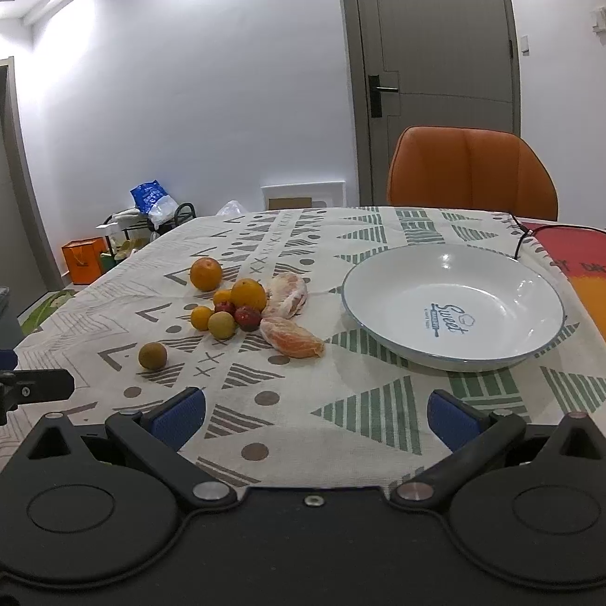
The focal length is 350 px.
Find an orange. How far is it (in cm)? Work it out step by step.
Position in the image: (205, 276)
Endpoints: (206, 257), (206, 291)
Span in the image = 291 - 257 = 34 px
True span: about 4.2 cm
Depth = focal length * true span / span in the image = 350 * 4.2 / 34 = 43.2 cm
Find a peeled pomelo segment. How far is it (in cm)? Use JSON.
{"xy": [287, 337], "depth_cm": 29.1}
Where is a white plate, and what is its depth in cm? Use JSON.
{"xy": [461, 308], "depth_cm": 32.5}
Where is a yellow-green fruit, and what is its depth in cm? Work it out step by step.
Position in the image: (220, 322)
Endpoints: (217, 312), (226, 338)
Span in the image = sqrt((226 - 217)^2 + (338 - 312)^2) = 28 px
True span: about 2.7 cm
Depth = focal length * true span / span in the image = 350 * 2.7 / 28 = 33.8 cm
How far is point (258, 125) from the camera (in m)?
1.69
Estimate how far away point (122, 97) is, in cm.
165.7
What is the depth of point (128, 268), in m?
0.51
